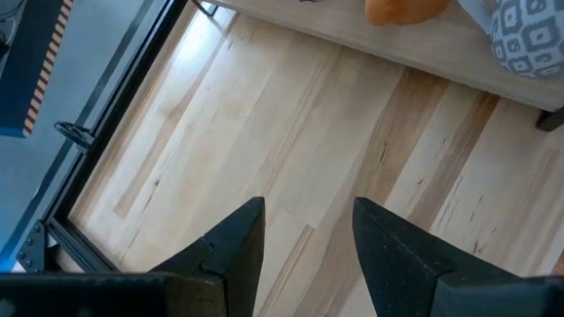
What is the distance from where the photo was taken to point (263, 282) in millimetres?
322

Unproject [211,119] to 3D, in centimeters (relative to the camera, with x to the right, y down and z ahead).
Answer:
(-8.6, -4.8, 38.9)

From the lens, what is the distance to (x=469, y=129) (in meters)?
0.28

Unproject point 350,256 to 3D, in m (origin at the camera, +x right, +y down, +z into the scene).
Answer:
(0.064, 0.092, 0.297)

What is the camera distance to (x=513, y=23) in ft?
0.62

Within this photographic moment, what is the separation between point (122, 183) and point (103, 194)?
34 mm

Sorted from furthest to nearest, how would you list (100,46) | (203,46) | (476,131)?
(100,46)
(203,46)
(476,131)

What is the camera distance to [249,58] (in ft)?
1.27

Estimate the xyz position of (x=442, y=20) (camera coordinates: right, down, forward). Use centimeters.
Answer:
(13.9, -11.9, 26.8)

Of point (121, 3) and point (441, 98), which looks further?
point (121, 3)

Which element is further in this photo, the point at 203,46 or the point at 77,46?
the point at 77,46

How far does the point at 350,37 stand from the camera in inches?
11.70

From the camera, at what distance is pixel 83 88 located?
1.98m

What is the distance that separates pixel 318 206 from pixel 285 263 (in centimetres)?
6.6

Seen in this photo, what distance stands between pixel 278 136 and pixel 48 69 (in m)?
2.39

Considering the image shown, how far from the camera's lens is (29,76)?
211.0 centimetres

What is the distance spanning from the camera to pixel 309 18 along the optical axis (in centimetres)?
31.7

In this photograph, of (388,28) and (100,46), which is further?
(100,46)

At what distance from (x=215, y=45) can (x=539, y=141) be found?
364mm

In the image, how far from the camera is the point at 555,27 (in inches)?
6.60

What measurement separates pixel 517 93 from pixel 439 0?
95 mm

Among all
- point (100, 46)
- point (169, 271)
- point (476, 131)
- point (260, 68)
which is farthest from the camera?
point (100, 46)

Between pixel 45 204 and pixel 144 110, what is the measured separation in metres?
0.20
